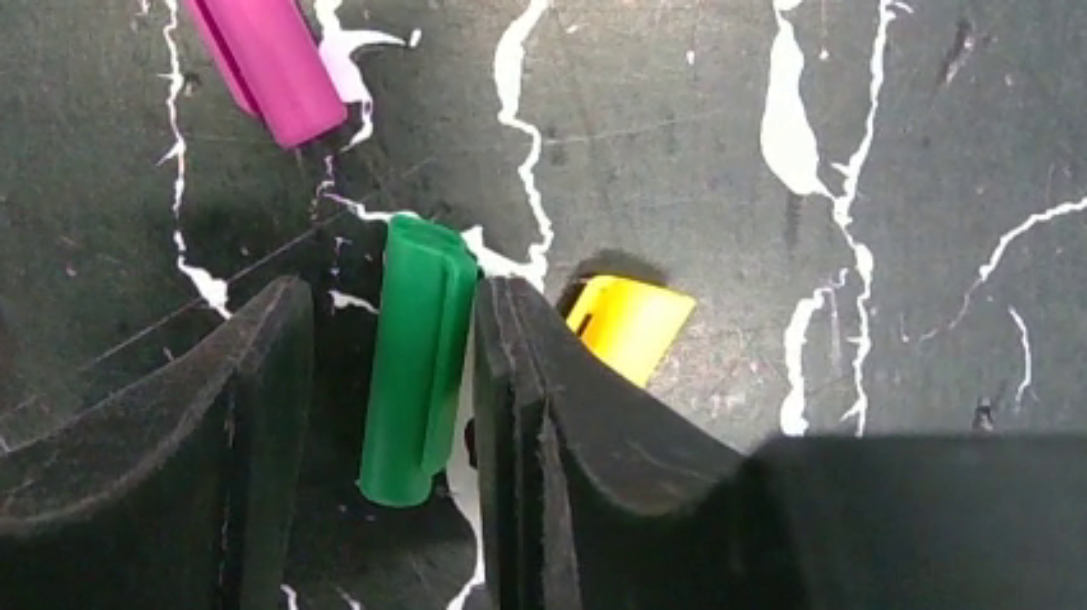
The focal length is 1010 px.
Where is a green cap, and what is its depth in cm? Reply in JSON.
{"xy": [414, 389], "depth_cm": 14.6}
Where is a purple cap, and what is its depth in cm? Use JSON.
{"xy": [243, 26], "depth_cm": 13.8}
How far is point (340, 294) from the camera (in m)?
0.15
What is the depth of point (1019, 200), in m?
0.16
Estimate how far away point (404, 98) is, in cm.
15.0
